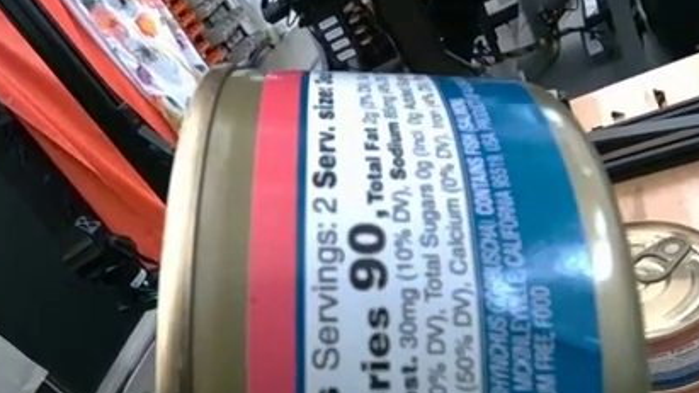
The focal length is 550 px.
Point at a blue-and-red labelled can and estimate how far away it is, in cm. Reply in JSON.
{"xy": [403, 359], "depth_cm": 6.1}
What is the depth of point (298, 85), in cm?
8.1
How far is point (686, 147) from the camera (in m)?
0.503
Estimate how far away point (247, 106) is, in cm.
7.6
